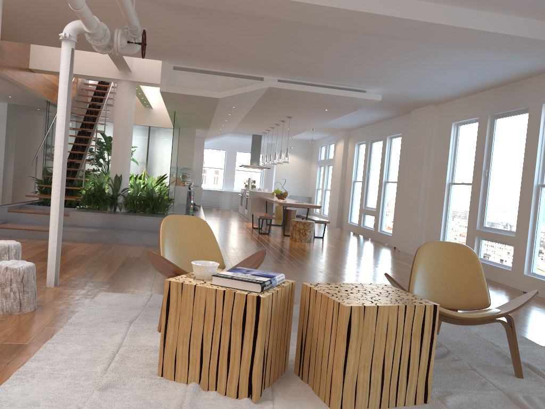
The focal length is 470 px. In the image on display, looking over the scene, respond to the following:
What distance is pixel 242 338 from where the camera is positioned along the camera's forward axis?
227cm

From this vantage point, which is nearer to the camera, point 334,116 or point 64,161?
point 64,161

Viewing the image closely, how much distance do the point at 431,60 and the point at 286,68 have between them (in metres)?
2.03

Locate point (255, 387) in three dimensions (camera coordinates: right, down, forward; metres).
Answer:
(-0.08, 0.87, 2.24)

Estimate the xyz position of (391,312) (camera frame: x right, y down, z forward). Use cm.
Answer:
(58, 52, 229)

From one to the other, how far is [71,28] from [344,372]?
11.5ft

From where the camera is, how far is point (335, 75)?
6878 millimetres

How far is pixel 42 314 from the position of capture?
332 cm

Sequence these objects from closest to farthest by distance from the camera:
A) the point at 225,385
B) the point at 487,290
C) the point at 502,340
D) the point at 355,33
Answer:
the point at 225,385 → the point at 487,290 → the point at 502,340 → the point at 355,33

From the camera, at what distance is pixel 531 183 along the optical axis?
590cm

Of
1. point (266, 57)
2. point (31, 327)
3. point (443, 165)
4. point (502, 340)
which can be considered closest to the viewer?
point (31, 327)

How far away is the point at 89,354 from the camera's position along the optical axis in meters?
2.67

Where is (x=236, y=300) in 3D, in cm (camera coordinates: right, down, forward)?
(-17, 46, 227)

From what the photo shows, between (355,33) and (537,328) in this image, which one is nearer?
(537,328)

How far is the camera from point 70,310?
3.46 meters

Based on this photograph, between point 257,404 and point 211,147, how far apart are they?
49.5 ft

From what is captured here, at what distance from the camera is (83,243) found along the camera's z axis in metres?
6.64

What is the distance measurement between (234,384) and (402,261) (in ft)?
18.9

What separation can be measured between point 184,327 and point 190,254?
1422mm

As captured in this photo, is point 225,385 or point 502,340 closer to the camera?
point 225,385

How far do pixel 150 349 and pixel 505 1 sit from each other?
399 centimetres

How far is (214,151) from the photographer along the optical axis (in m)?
17.0

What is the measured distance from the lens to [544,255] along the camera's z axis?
18.7 feet
